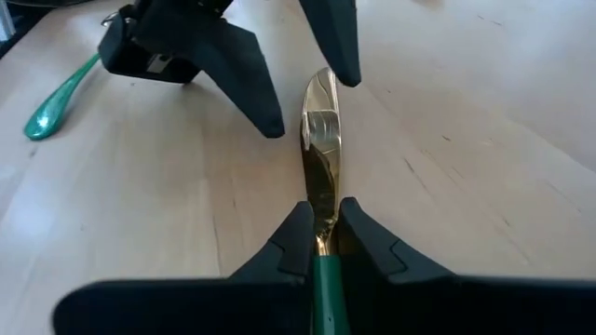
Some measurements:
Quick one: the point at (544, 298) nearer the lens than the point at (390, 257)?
Yes.
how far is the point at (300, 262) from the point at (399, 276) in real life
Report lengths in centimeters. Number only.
2.0
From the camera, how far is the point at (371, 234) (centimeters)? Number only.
7.7
